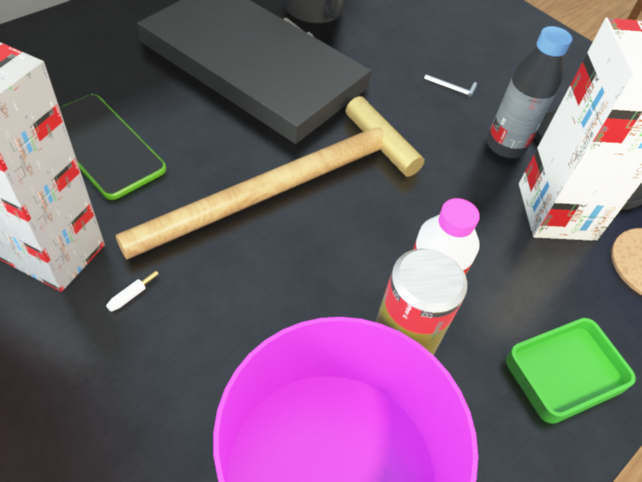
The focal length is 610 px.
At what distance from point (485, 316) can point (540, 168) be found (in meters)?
0.168

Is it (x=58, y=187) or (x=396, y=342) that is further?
(x=58, y=187)

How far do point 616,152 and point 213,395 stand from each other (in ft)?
1.318

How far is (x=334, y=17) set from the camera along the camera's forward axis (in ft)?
2.571

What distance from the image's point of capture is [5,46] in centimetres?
41.0

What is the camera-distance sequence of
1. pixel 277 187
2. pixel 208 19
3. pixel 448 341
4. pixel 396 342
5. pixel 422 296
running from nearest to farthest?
1. pixel 422 296
2. pixel 396 342
3. pixel 448 341
4. pixel 277 187
5. pixel 208 19

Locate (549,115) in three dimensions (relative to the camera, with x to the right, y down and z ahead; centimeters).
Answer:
(27.7, -15.2, 73.5)

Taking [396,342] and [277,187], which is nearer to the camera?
[396,342]

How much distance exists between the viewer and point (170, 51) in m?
0.726

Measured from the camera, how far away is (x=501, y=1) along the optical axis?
0.890 m

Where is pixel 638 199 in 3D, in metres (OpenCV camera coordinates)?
(0.350, -0.046, 0.668)

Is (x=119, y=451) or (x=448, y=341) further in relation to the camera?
(x=448, y=341)

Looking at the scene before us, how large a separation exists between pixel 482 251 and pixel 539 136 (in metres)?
0.189

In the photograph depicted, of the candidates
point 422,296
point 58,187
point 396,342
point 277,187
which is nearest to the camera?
point 422,296

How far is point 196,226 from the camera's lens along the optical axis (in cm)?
57.9

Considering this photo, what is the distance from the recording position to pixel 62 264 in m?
0.522

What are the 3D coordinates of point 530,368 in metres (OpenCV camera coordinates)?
(0.185, 0.112, 0.533)

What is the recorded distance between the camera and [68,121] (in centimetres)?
65.4

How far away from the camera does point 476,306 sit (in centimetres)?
56.9

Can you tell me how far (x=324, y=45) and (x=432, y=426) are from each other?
47.9cm

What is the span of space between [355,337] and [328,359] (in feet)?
0.135

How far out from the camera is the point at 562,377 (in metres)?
0.530
